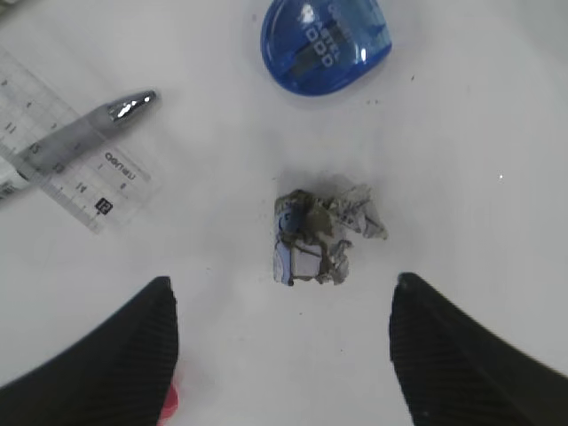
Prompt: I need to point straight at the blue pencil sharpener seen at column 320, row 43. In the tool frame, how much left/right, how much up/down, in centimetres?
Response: right by 1.3 centimetres and up by 6.0 centimetres

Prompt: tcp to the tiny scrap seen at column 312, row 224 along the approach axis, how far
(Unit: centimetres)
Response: 3.8 centimetres

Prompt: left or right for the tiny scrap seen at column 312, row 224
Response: right

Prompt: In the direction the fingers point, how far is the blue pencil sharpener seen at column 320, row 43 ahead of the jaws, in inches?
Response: 1.8 inches

